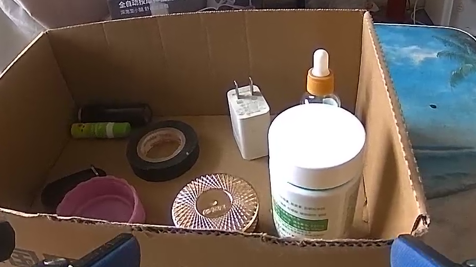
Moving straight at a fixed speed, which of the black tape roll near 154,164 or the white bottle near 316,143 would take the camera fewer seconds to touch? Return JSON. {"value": "the white bottle"}
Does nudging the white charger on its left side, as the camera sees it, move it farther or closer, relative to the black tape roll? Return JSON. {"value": "farther"}
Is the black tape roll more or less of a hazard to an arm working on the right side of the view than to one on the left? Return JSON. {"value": "less"}
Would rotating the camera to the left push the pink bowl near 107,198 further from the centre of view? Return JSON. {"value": "no"}
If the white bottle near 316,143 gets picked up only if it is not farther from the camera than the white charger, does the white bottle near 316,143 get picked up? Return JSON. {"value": "yes"}
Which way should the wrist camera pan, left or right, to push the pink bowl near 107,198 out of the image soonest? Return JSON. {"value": "right"}
